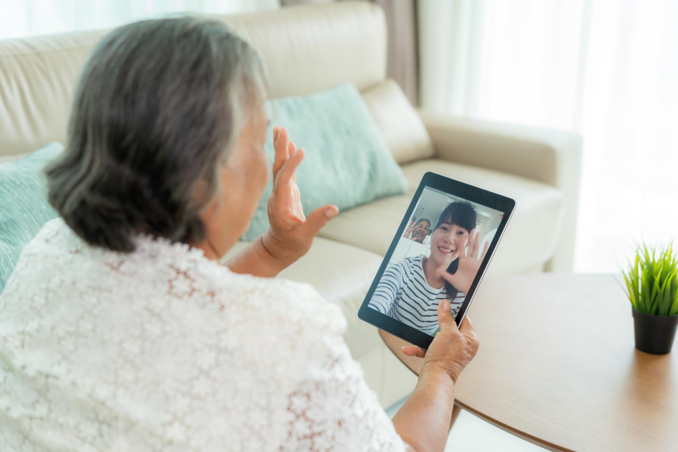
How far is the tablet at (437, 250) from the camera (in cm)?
100.3
